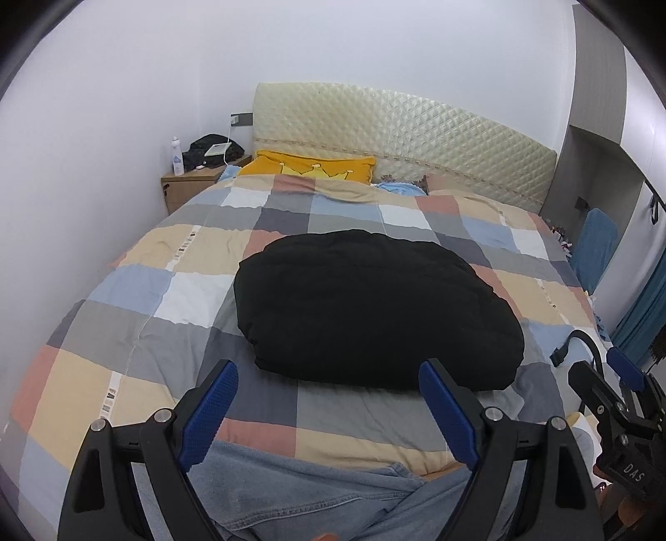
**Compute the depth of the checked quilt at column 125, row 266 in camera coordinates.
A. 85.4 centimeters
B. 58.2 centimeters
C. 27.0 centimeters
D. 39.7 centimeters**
B.

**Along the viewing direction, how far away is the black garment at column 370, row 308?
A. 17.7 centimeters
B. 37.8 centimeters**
B.

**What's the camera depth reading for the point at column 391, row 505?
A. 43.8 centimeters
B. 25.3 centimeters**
B.

